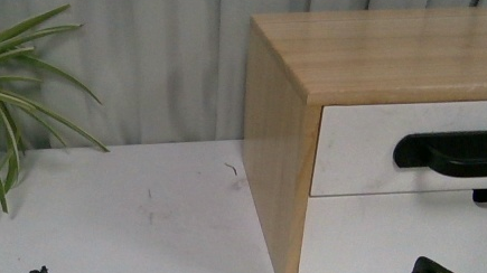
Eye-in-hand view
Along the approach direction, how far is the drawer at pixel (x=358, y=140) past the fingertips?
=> Approximately 221mm.
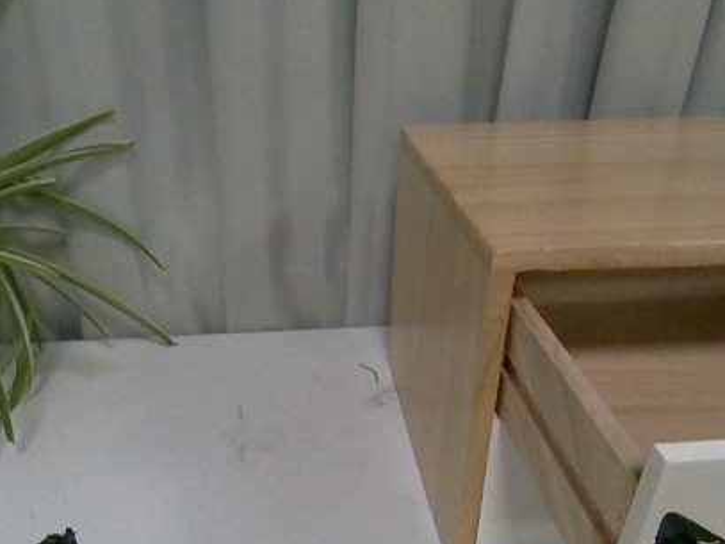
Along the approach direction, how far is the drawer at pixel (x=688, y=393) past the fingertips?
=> Approximately 223mm.
